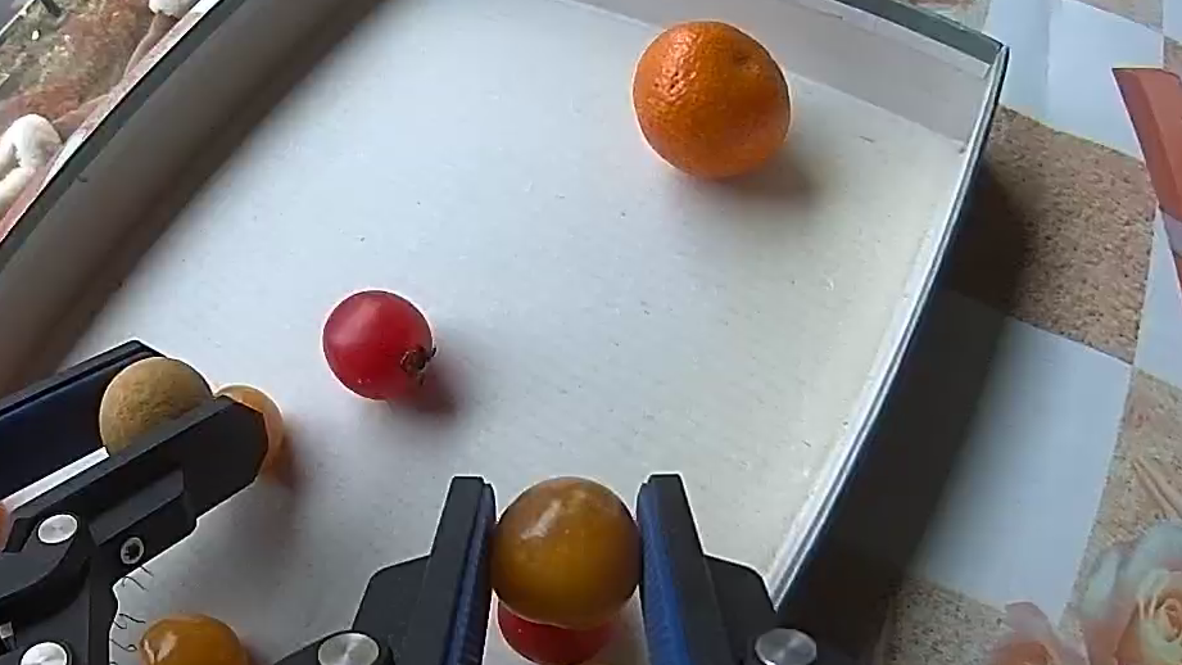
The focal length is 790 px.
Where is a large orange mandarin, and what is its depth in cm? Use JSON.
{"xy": [711, 90], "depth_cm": 16.8}
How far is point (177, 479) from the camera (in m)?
0.122
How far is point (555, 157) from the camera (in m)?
0.202
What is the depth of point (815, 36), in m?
0.192
